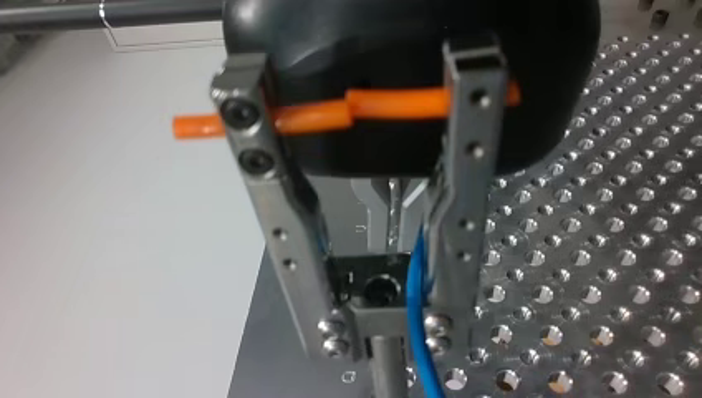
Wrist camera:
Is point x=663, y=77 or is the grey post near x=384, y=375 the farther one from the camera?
Point x=663, y=77

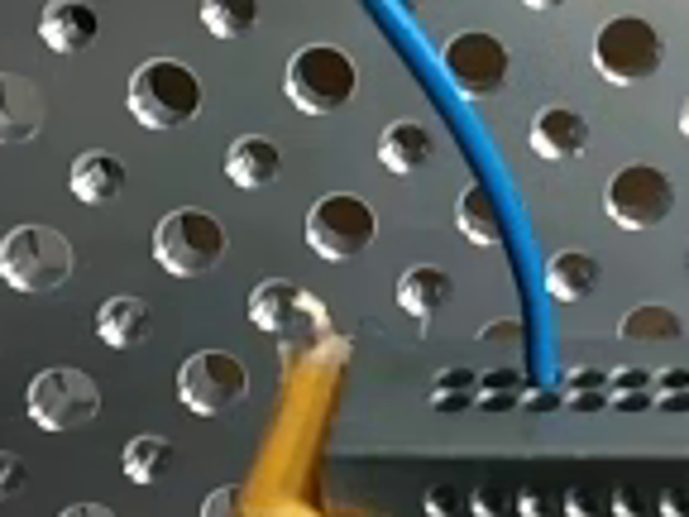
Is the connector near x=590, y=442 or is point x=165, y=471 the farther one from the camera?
Point x=165, y=471

